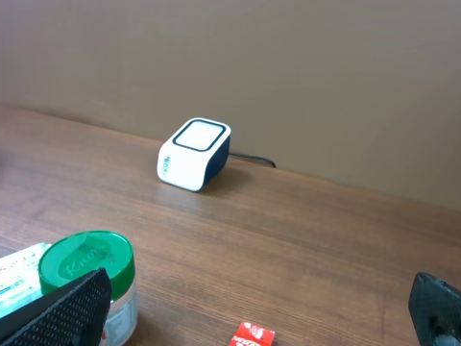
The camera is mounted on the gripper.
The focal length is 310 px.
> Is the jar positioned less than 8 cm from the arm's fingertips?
no
